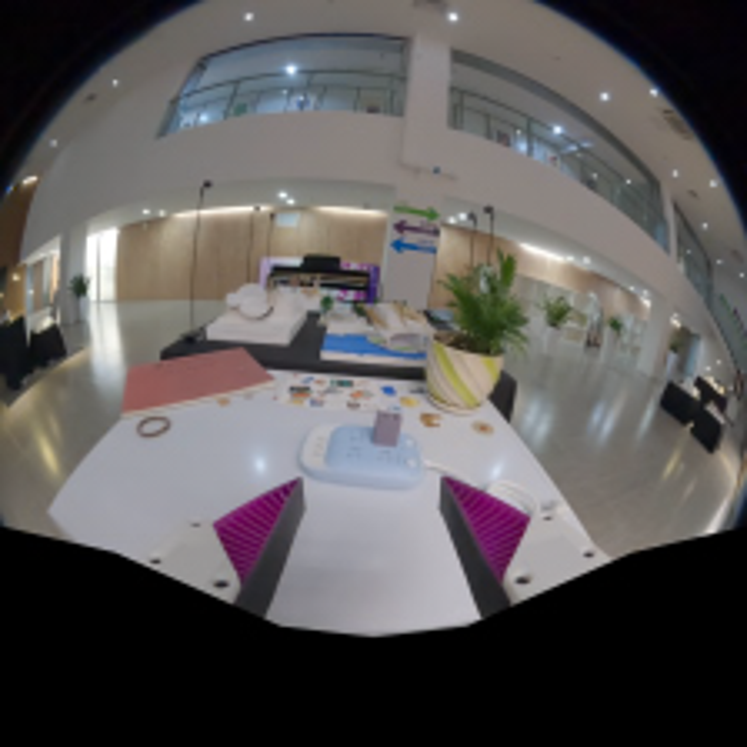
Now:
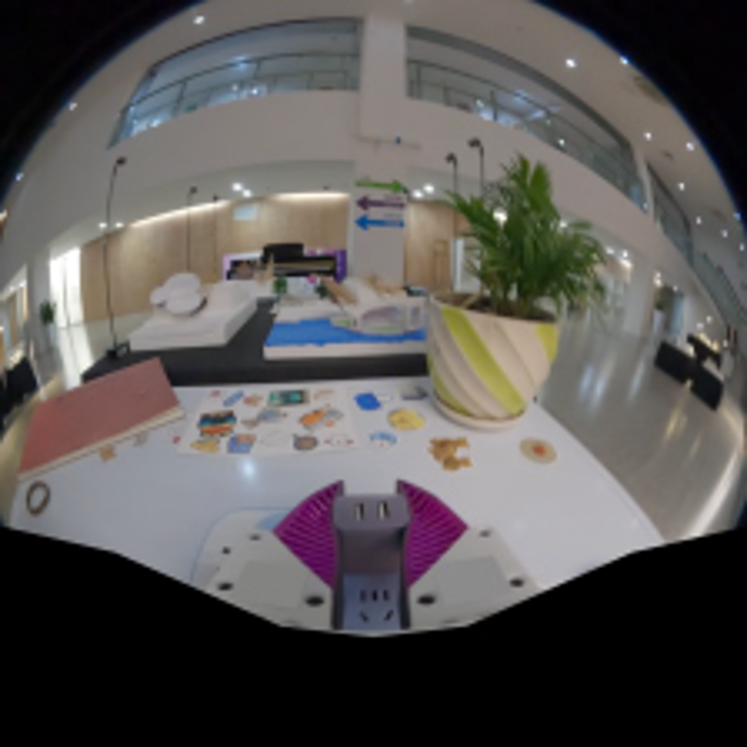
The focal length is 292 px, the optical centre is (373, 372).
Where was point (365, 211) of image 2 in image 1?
[400, 235]
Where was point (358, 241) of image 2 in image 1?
[392, 262]
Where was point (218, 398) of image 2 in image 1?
[297, 378]
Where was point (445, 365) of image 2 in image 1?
[433, 374]
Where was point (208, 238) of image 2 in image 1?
[249, 238]
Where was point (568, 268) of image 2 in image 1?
[505, 328]
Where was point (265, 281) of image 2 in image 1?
[312, 296]
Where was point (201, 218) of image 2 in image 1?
[244, 218]
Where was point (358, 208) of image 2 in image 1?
[394, 231]
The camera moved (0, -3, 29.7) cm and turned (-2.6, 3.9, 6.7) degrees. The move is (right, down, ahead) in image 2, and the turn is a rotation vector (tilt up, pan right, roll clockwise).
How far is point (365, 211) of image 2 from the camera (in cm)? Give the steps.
Match in image 1: (400, 235)
Lens distortion: too large to triangulate
Depth by eye ≈ 302.3 cm
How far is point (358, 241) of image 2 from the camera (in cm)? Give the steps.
Match in image 1: (392, 262)
Lens distortion: too large to triangulate
Depth by eye ≈ 316.7 cm
